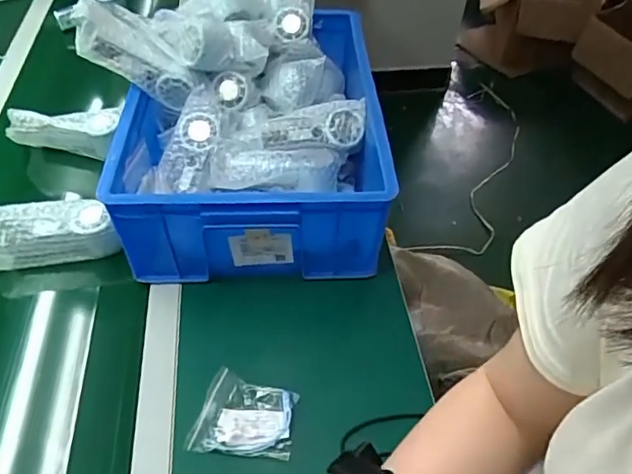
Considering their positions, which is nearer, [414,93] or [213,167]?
[213,167]

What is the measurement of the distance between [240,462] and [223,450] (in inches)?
0.88

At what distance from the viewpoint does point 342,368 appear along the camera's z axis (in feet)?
2.34

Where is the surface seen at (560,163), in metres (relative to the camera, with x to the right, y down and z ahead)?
(0.900, -0.271, 1.891)

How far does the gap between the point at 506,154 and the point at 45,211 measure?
179.2 centimetres

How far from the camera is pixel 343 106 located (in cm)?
72.3

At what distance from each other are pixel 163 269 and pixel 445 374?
0.63m

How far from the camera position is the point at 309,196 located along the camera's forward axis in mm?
583

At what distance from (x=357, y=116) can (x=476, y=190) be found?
4.156 feet

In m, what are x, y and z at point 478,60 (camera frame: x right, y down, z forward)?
(0.738, -0.803, 2.340)

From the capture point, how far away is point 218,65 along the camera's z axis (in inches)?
28.07

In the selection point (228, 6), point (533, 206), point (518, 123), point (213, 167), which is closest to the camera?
point (213, 167)

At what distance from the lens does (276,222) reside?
0.60m

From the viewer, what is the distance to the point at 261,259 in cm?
67.9

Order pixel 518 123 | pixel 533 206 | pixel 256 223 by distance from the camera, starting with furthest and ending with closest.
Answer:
pixel 518 123, pixel 533 206, pixel 256 223

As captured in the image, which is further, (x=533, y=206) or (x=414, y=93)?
(x=414, y=93)

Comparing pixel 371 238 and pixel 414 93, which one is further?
pixel 414 93

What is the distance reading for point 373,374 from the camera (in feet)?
2.35

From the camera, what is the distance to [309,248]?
65.8 cm

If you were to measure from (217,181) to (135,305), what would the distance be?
196 millimetres

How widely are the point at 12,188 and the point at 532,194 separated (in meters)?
1.63

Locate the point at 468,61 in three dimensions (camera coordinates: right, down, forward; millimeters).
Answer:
(689, -795, 2326)

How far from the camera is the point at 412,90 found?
7.189 feet
